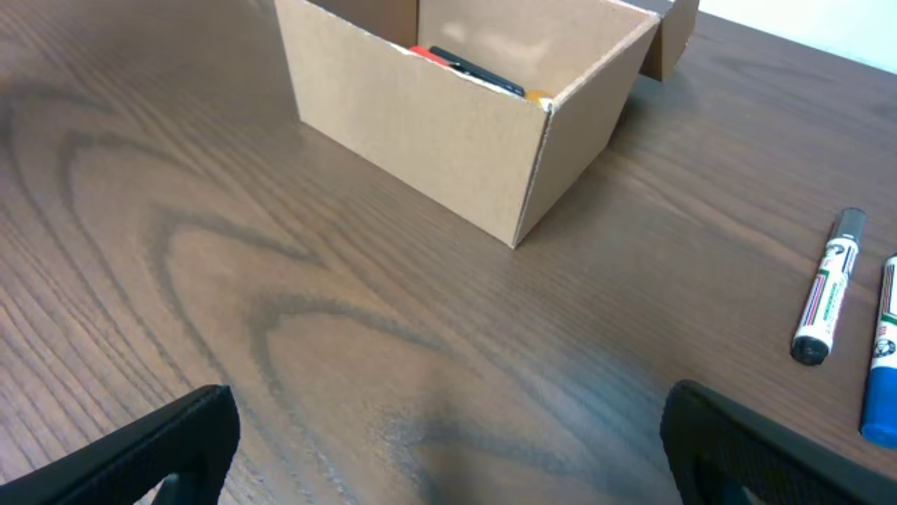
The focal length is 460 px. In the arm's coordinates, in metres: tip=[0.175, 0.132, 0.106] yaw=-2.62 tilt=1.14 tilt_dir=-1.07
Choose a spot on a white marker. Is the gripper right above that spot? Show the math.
White marker: pixel (815, 337)
Spot straight below the gripper: below the picture
Gap right in the picture ≈ 0.199 m
Gap up in the picture ≈ 0.085 m
Picture right, in the arm's axes = (cos(yaw), sin(yaw)) = (cos(-2.62), sin(-2.62)) = (-0.867, -0.498)
Picture up, in the arm's axes = (-sin(yaw), cos(yaw)) = (0.498, -0.867)
Move = gap right × picture right + gap up × picture up = 0.199 × (-0.867, -0.498) + 0.085 × (0.498, -0.867) = (-0.130, -0.173) m
Target = tip + move = (0.175, 0.132) + (-0.130, -0.173) = (0.045, -0.041) m
Length of the move = √((-0.130)² + (-0.173)²) = 0.216 m
Lined up (within 0.02 m)? 0.216 ≥ 0.02, so no
